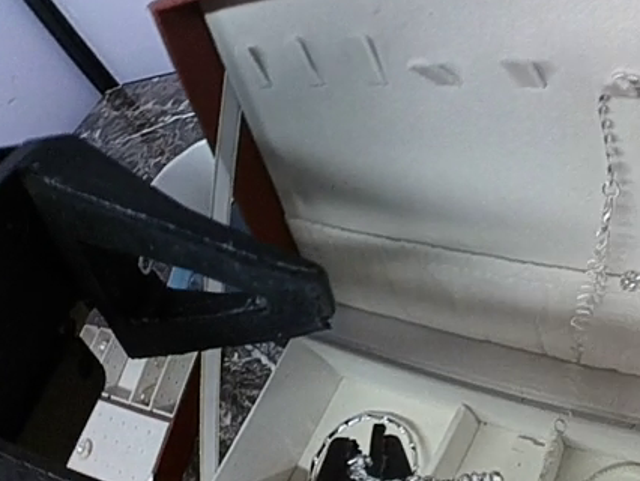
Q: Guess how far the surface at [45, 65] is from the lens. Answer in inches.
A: 30.6 in.
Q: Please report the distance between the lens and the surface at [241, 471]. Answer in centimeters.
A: 24.5 cm.
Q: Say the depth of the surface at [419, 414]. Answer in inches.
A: 10.3 in.
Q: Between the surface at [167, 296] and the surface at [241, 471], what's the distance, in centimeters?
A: 14.8 cm.
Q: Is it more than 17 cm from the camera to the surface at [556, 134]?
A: Nope.
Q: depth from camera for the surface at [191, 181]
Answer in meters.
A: 0.324 m.
